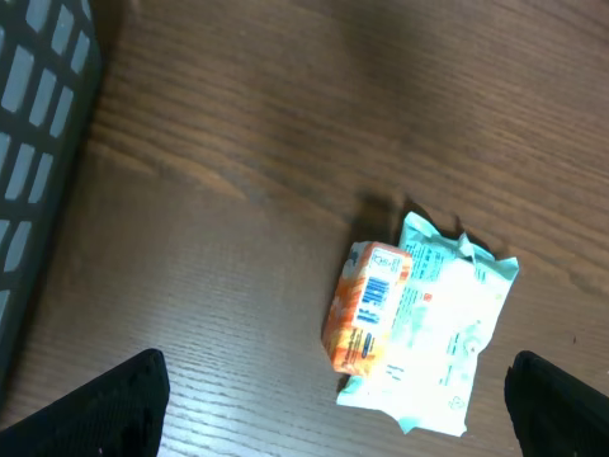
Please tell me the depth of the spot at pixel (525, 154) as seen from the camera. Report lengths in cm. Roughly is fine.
Roughly 29 centimetres.
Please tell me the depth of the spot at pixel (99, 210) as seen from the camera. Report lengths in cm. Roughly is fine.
Roughly 27 centimetres.
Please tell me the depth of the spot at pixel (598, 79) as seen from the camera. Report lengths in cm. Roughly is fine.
Roughly 30 centimetres.
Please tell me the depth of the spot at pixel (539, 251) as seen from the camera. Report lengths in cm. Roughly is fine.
Roughly 29 centimetres.
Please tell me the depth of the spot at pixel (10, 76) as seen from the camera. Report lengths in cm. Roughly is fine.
Roughly 17 centimetres.
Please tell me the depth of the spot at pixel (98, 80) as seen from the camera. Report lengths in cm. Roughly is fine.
Roughly 27 centimetres.
